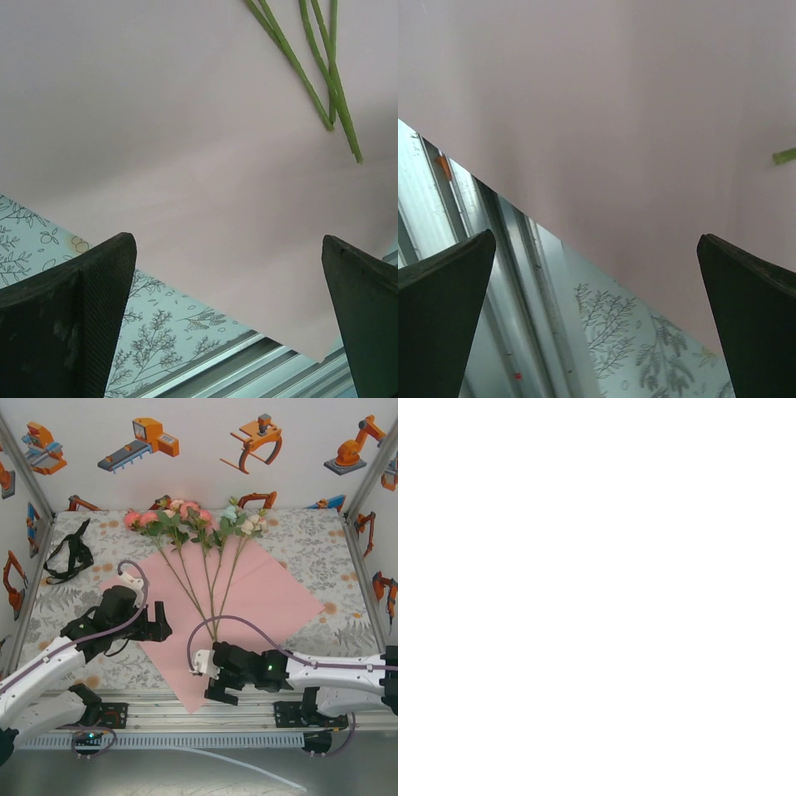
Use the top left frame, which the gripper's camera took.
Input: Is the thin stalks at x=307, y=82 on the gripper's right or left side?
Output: right
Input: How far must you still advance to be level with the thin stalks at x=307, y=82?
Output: 0.175 meters
